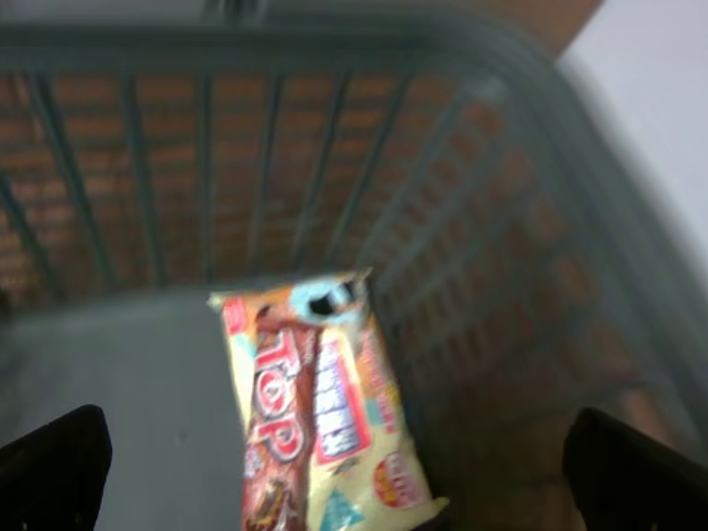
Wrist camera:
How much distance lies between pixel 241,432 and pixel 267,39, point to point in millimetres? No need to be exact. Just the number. 264
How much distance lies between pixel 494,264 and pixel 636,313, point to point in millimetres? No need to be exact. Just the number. 89
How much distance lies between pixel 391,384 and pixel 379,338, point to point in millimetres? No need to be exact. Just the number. 37
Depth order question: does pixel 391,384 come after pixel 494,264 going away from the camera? yes
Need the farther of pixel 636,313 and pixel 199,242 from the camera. pixel 199,242
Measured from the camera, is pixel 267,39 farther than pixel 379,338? no
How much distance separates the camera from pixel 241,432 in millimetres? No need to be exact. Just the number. 347
